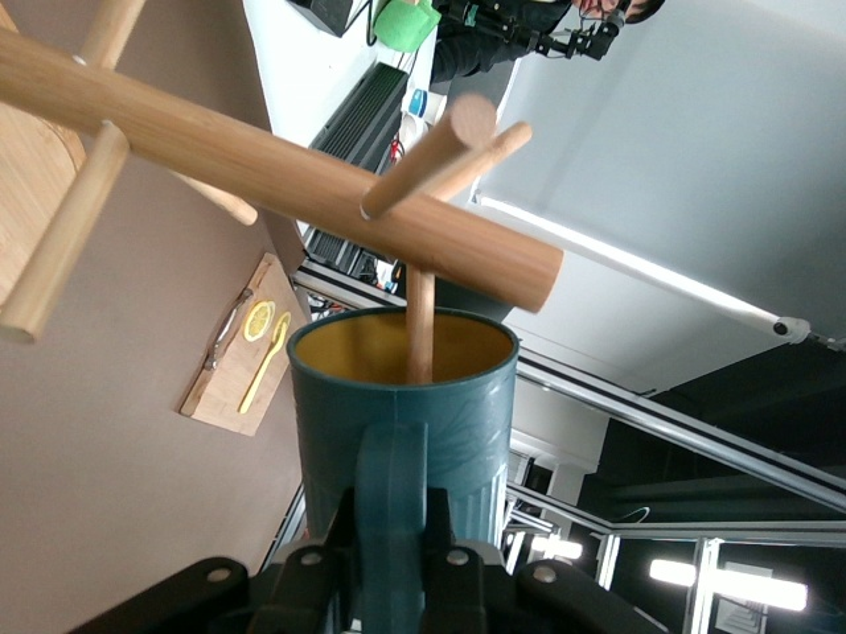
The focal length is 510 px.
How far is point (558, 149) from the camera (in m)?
2.671
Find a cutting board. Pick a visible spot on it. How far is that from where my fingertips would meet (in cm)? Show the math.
Where the fingertips would meet: pixel (394, 516), depth ≈ 16.4 cm
Cutting board: pixel (218, 390), depth ≈ 68.4 cm
Ahead = object depth − fingertip depth = 68.4 − 16.4 = 52.0 cm
Right of the fingertips ≈ -26.8 cm
Down from the fingertips ≈ 2.8 cm
Total distance = √(ahead² + right² + down²) = √(52.0² + (-26.8)² + 2.8²) = 58.6 cm
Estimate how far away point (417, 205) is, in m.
0.165
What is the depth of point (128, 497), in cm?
59.0
